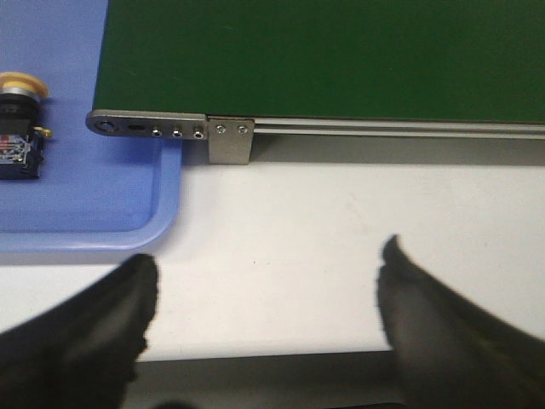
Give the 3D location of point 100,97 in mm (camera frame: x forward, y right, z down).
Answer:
(282, -116, -59)

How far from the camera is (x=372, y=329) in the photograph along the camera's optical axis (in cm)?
31.0

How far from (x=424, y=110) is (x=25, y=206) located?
1.000 ft

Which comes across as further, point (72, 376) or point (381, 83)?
point (381, 83)

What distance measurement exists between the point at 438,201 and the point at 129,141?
0.265 m

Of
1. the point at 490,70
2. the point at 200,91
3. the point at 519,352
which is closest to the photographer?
the point at 519,352

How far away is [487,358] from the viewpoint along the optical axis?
0.234 ft

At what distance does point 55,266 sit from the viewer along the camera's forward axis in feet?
0.961

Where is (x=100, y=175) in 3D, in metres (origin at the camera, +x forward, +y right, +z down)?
(0.329, -0.135, -0.008)

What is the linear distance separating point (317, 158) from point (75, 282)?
0.690ft

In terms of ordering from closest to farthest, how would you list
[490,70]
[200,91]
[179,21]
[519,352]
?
[519,352]
[200,91]
[179,21]
[490,70]

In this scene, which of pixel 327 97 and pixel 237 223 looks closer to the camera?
pixel 327 97

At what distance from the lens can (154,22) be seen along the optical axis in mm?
312

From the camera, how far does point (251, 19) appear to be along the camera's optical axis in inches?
12.78

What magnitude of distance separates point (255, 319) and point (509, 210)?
0.782 feet

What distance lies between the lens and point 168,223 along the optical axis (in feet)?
0.973

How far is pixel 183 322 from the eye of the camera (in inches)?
11.66

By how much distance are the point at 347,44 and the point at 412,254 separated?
175 mm

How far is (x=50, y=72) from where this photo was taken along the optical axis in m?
0.362

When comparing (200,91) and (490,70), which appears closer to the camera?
(200,91)

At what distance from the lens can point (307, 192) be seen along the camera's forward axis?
1.147 feet

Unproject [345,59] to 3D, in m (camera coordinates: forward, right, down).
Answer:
(0.321, 0.055, -0.097)

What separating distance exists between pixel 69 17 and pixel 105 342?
1.260 feet
